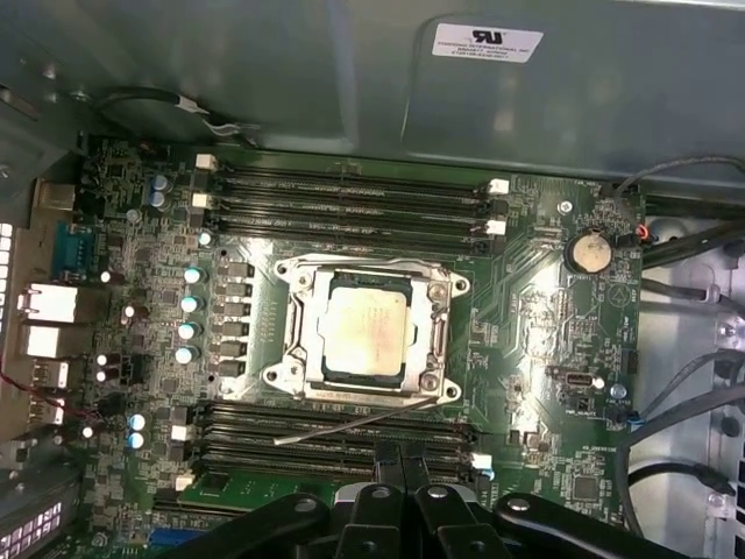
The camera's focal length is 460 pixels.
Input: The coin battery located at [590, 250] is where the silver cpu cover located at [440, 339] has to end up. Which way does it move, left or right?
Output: Right
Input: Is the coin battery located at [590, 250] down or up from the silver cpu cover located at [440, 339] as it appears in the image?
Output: Up
